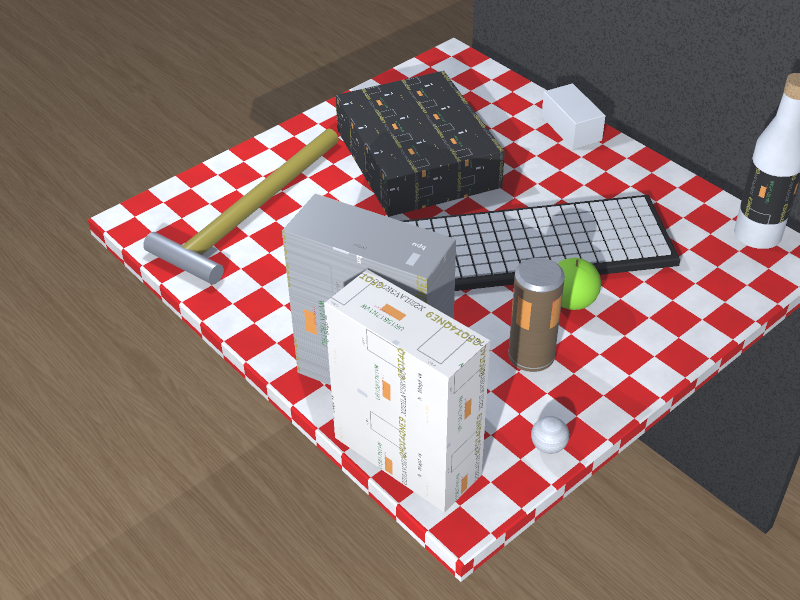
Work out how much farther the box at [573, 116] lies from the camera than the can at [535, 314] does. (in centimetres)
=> approx. 35 centimetres
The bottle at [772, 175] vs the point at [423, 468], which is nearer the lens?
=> the point at [423, 468]
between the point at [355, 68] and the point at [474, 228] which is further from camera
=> the point at [355, 68]
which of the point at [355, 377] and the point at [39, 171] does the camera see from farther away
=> the point at [39, 171]
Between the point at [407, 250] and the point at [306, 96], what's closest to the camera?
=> the point at [407, 250]
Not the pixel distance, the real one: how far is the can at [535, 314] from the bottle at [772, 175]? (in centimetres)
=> approx. 37 centimetres
